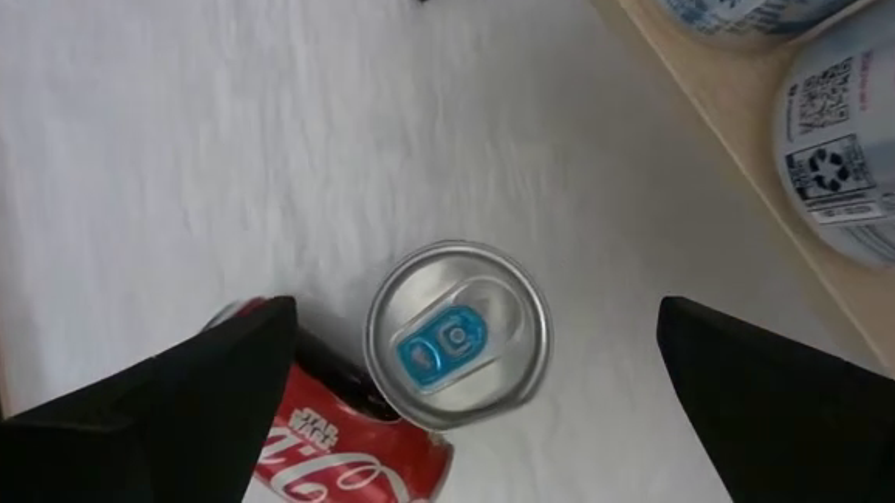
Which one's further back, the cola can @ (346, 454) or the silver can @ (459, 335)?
cola can
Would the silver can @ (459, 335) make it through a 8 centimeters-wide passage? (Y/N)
Y
